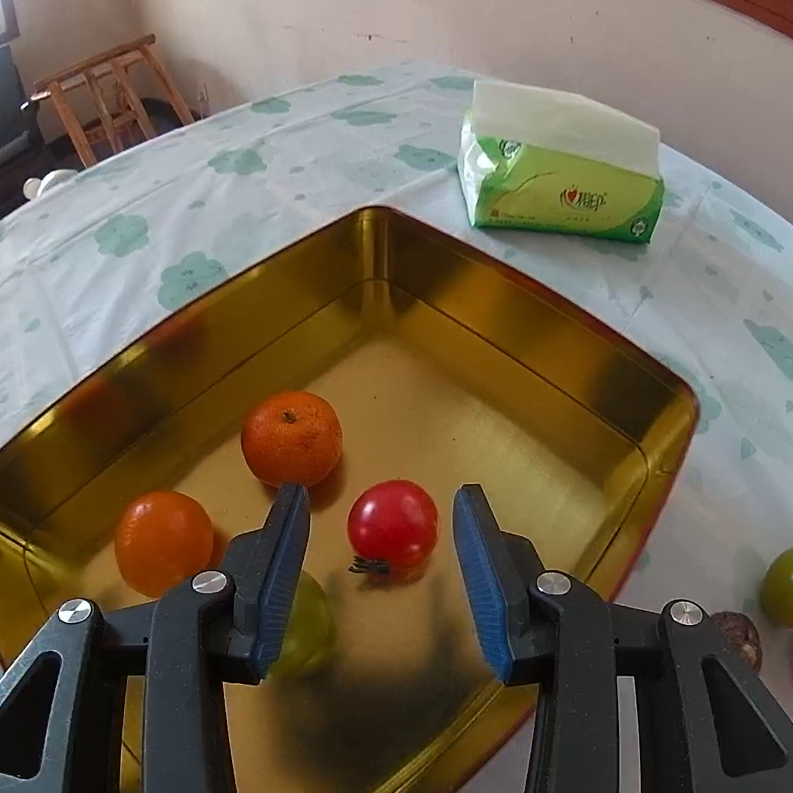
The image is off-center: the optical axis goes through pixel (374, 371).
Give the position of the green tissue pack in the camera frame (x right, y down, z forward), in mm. (101, -133, 245)
